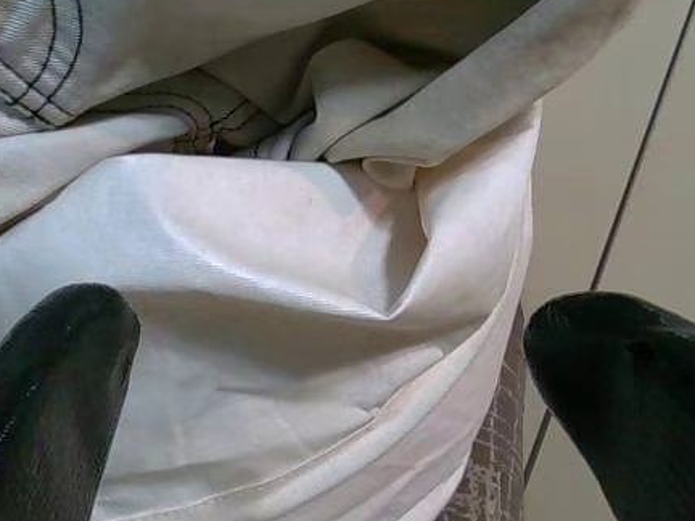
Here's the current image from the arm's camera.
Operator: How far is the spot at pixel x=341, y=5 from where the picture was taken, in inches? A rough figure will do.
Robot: 6 inches.
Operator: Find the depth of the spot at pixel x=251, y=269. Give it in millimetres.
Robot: 157 millimetres.
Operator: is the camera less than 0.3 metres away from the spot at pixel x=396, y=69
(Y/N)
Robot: Y.
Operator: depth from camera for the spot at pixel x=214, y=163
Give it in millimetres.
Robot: 172 millimetres.
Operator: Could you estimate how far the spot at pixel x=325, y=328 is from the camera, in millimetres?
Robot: 169 millimetres.
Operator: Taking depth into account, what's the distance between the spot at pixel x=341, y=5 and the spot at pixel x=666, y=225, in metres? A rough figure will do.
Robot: 0.45 metres.
